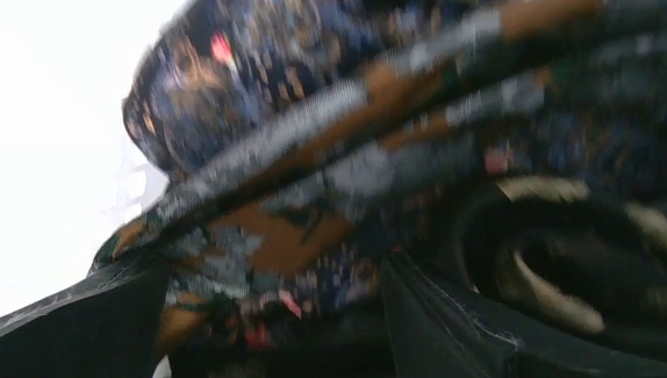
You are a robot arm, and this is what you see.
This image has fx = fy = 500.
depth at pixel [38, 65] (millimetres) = 154
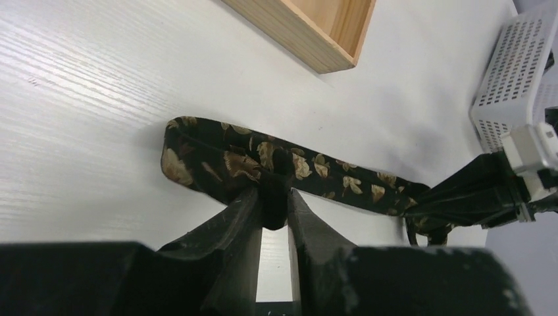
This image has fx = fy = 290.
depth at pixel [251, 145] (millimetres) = 237
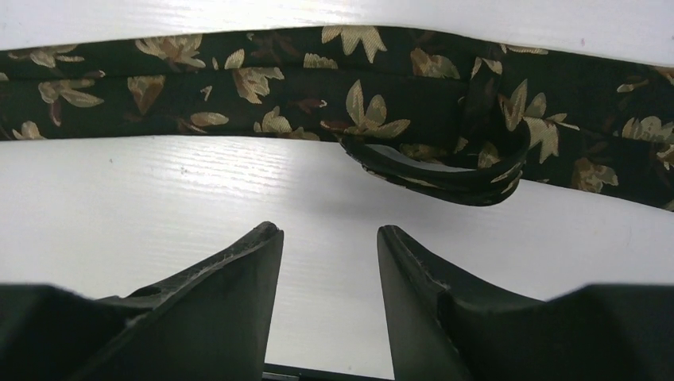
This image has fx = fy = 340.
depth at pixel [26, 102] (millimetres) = 182
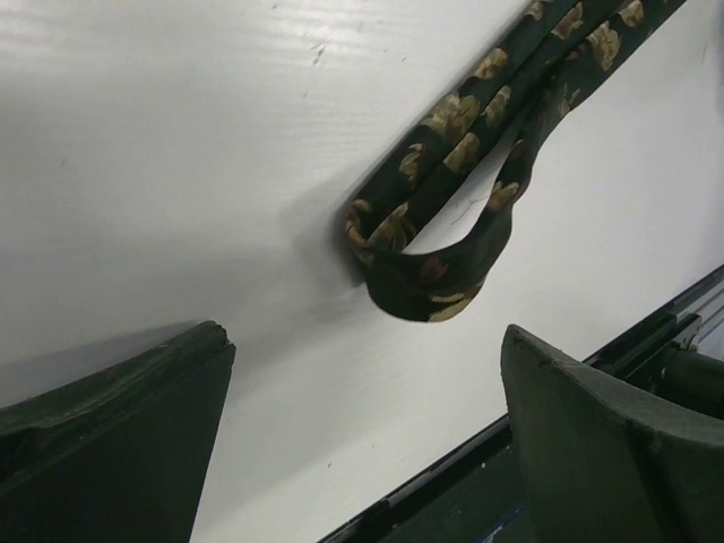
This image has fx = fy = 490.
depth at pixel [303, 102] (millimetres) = 154
